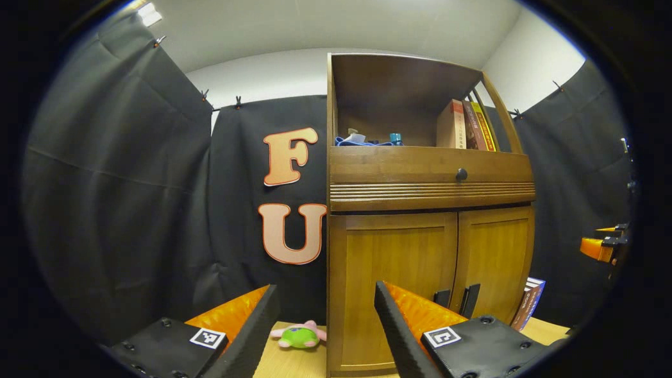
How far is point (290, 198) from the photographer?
2.965ft

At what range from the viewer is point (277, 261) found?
864mm

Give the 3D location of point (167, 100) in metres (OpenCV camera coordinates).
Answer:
(-0.675, -0.417, 0.546)

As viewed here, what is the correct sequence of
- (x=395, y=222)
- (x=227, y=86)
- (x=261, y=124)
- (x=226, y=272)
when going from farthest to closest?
1. (x=227, y=86)
2. (x=261, y=124)
3. (x=226, y=272)
4. (x=395, y=222)

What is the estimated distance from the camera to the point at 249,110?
1044 millimetres

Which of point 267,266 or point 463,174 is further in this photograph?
point 267,266

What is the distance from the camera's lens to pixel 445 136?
0.654m

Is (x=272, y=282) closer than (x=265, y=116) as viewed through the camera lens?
Yes

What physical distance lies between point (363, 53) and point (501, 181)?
0.639 m

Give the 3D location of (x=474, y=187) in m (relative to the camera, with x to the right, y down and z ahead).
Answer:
(0.298, -0.006, 0.370)

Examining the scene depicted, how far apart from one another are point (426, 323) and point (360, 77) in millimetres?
857

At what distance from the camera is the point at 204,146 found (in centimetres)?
86.6

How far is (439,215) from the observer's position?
357 millimetres

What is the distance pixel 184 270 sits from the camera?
60.2 centimetres

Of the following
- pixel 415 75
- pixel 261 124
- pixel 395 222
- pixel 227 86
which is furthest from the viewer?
pixel 227 86

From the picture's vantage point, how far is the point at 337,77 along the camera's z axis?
0.714 meters

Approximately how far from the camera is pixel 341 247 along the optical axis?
1.148 ft

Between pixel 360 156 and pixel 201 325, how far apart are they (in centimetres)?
35.9

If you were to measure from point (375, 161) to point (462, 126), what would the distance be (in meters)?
0.435

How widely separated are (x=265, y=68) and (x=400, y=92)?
129.5 centimetres

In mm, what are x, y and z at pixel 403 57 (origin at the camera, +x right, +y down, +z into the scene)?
(247, -534, 565)

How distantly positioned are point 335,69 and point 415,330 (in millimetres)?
845
